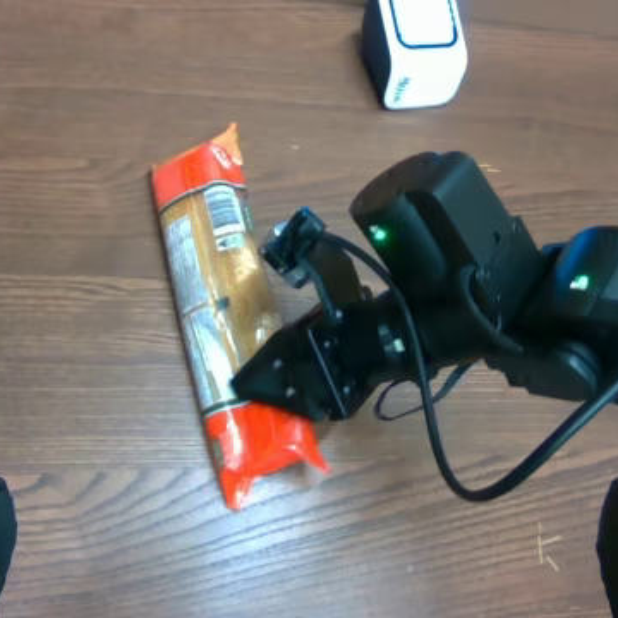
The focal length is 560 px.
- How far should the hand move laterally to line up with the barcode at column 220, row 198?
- Just about 6.3 cm left.
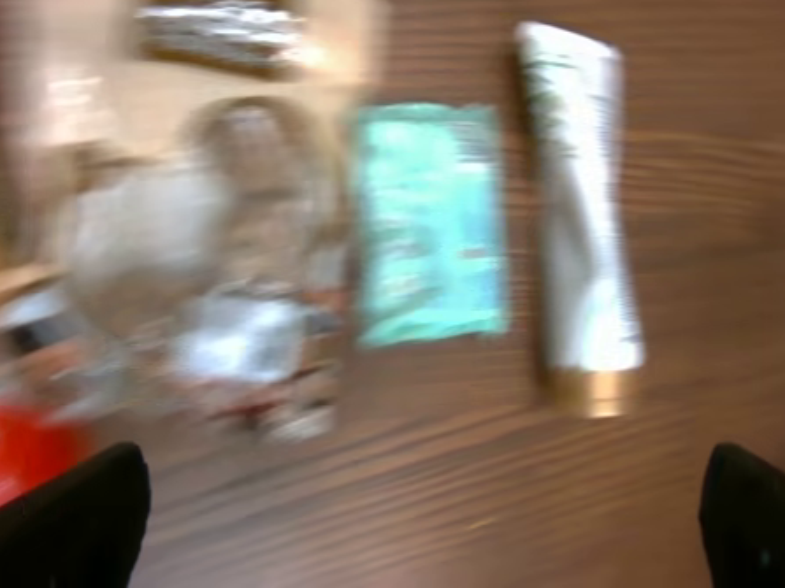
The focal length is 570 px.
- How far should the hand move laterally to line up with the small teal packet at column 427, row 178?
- Just about 0.6 cm right.
